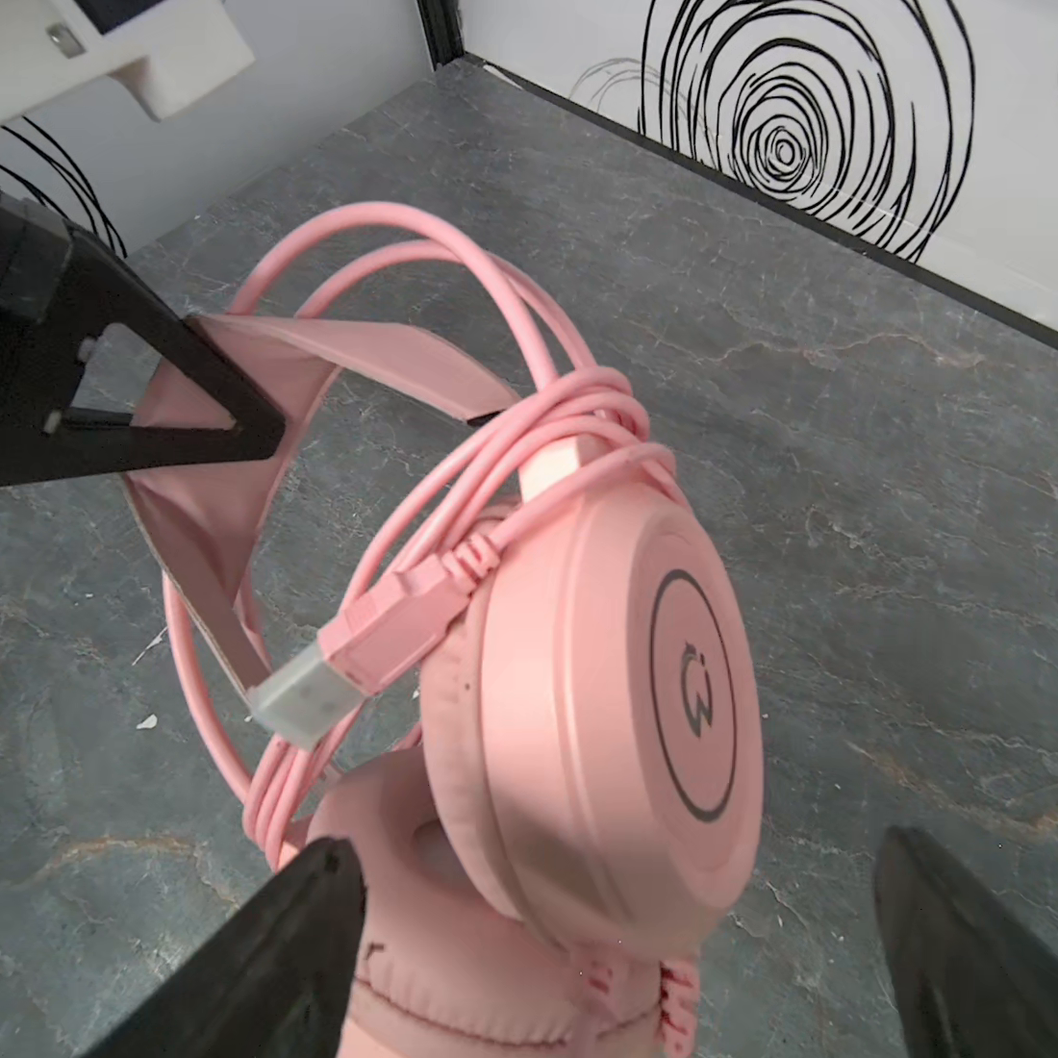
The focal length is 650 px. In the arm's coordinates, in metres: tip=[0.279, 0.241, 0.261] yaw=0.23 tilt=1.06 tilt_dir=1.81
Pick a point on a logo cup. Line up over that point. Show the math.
Logo cup: pixel (615, 702)
Spot straight below the gripper: (611, 879)
Error right in the image ~ 0.001 m
Error up in the image ~ 0.025 m
Image right, in the arm's axes = (cos(yaw), sin(yaw)) = (cos(0.23), sin(0.23)) = (0.974, 0.228)
Image up, in the arm's axes = (-sin(yaw), cos(yaw)) = (-0.228, 0.974)
Move = error right * image right + error up * image up = 0.001 * (0.974, 0.228) + 0.025 * (-0.228, 0.974) = (-0.005, 0.025) m
New position = tip + move = (0.279, 0.241) + (-0.005, 0.025) = (0.274, 0.266) m
Distance to move = sqrt((-0.005)**2 + 0.025**2) = 0.025 m
Lined up already (within 0.02 m)? 0.025 >= 0.02, so no
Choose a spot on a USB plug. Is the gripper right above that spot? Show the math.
USB plug: pixel (355, 649)
Spot straight below the gripper: (611, 879)
Error right in the image ~ -0.048 m
Error up in the image ~ 0.035 m
Image right, in the arm's axes = (cos(yaw), sin(yaw)) = (cos(0.23), sin(0.23)) = (0.974, 0.228)
Image up, in the arm's axes = (-sin(yaw), cos(yaw)) = (-0.228, 0.974)
Move = error right * image right + error up * image up = -0.048 * (0.974, 0.228) + 0.035 * (-0.228, 0.974) = (-0.055, 0.023) m
New position = tip + move = (0.279, 0.241) + (-0.055, 0.023) = (0.224, 0.264) m
Distance to move = sqrt((-0.055)**2 + 0.023**2) = 0.060 m
Lined up (within 0.02 m)? 0.060 >= 0.02, so no
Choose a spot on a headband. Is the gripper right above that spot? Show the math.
Headband: pixel (331, 351)
Spot straight below the gripper: (611, 879)
Error right in the image ~ -0.079 m
Error up in the image ~ 0.123 m
Image right, in the arm's axes = (cos(yaw), sin(yaw)) = (cos(0.23), sin(0.23)) = (0.974, 0.228)
Image up, in the arm's axes = (-sin(yaw), cos(yaw)) = (-0.228, 0.974)
Move = error right * image right + error up * image up = -0.079 * (0.974, 0.228) + 0.123 * (-0.228, 0.974) = (-0.105, 0.102) m
New position = tip + move = (0.279, 0.241) + (-0.105, 0.102) = (0.174, 0.343) m
Distance to move = sqrt((-0.105)**2 + 0.102**2) = 0.146 m
Lined up (within 0.02 m)? 0.146 >= 0.02, so no
